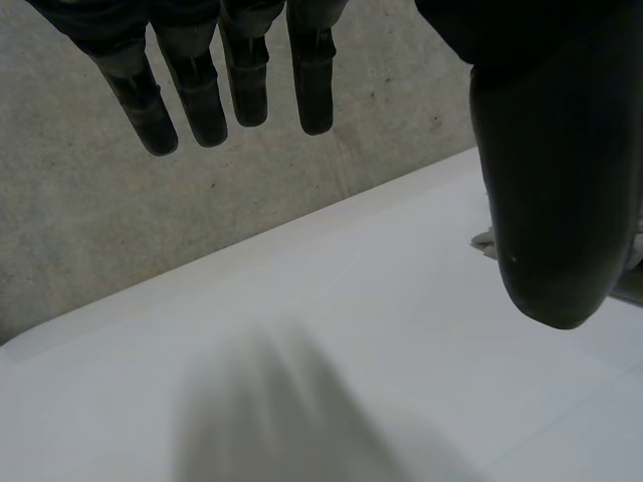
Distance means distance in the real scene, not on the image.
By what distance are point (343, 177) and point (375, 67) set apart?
193 mm

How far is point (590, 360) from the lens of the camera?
0.197 meters

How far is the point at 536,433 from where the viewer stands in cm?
17.1

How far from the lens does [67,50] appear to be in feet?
1.706

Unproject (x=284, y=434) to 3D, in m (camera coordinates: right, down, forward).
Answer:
(-0.021, 0.105, 0.217)

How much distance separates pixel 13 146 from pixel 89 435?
0.440m

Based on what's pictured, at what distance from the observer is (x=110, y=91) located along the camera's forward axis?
1.789ft

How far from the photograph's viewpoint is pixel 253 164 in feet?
2.068

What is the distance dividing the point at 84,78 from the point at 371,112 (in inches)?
17.13

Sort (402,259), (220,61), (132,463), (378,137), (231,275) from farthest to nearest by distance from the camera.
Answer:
(378,137) > (220,61) > (231,275) > (402,259) > (132,463)

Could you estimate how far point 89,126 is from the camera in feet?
1.784

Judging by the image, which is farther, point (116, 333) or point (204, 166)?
point (204, 166)

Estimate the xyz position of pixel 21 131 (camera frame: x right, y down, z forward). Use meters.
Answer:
(-0.400, -0.151, 0.519)

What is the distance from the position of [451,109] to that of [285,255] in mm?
460

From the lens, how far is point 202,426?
0.245 meters

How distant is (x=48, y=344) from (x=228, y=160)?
1.132 feet

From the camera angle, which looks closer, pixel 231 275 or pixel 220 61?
pixel 231 275

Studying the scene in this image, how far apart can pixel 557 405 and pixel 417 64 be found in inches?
25.65

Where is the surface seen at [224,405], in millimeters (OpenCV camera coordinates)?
(-64, 105, 257)

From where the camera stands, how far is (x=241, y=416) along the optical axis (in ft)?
0.796

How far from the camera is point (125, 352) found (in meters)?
0.379

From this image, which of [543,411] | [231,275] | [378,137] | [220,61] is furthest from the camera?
[378,137]
